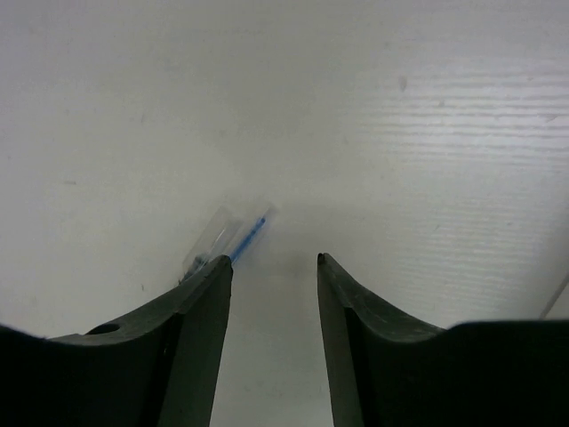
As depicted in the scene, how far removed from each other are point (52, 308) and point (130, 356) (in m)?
0.23

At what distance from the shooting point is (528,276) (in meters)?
0.16

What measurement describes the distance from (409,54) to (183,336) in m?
0.16

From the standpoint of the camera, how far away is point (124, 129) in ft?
0.68

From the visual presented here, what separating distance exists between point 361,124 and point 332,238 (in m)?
0.06

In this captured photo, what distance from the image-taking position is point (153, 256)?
209 millimetres

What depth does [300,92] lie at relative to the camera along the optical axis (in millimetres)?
180

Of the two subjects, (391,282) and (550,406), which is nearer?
(550,406)

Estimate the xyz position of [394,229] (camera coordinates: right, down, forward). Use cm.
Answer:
(5.3, 0.7, 17.3)

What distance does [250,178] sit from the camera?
0.624 feet

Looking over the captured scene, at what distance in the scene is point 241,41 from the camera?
186mm

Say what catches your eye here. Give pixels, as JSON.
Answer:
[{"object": "clear blue pen", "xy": [250, 236]}]

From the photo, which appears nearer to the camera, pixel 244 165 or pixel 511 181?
pixel 511 181

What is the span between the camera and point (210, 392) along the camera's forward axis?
0.10 m

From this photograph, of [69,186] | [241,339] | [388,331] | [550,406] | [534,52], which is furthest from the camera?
[69,186]

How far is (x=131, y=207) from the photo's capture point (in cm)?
21.0

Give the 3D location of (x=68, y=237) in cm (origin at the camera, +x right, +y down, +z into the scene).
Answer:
(-14.1, 1.3, 22.4)

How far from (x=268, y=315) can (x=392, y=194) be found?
0.09 meters
